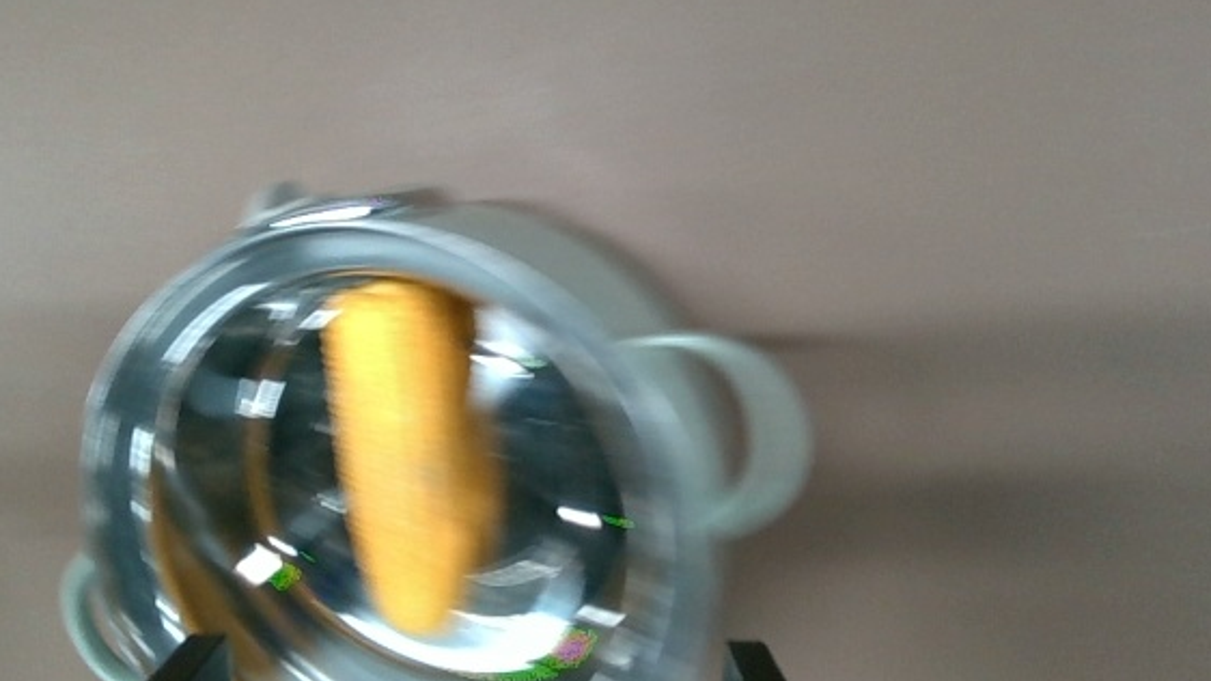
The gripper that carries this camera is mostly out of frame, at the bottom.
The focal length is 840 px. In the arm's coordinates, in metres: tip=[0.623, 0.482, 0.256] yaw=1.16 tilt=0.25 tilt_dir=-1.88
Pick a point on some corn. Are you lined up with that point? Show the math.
Corn: pixel (412, 449)
Where the gripper would land: (644, 405)
Offset right in the picture ≈ -0.077 m
Offset up in the picture ≈ 0.001 m
Picture right, in the arm's axes = (cos(yaw), sin(yaw)) = (cos(1.16), sin(1.16)) = (0.399, 0.917)
Picture up, in the arm's axes = (-sin(yaw), cos(yaw)) = (-0.917, 0.399)
Move = offset right × picture right + offset up × picture up = -0.077 × (0.399, 0.917) + 0.001 × (-0.917, 0.399) = (-0.032, -0.070) m
Target = tip + move = (0.623, 0.482) + (-0.032, -0.070) = (0.591, 0.412) m
Distance to move = √((-0.032)² + (-0.070)²) = 0.077 m
Lined up (within 0.02 m)? 0.077 ≥ 0.02, so no
